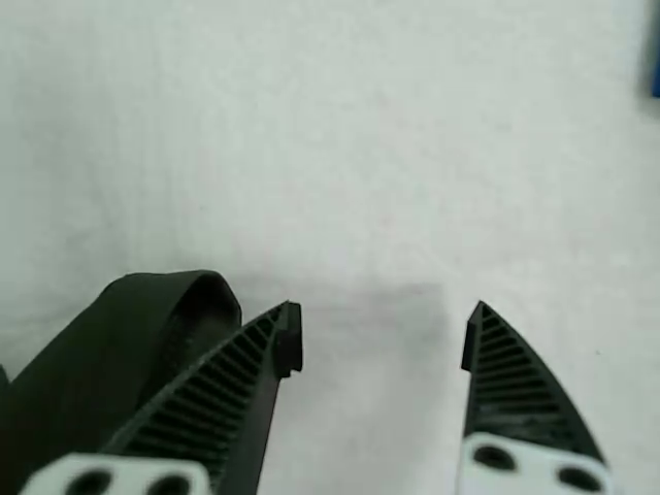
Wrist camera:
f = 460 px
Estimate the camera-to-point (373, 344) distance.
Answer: 141 mm
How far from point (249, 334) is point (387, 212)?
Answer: 58 mm
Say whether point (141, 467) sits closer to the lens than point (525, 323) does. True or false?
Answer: True
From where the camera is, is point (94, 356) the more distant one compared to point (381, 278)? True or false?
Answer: False
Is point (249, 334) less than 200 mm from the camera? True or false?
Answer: True
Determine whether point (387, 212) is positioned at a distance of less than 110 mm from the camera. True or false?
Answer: False
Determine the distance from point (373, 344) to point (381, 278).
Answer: 20 mm
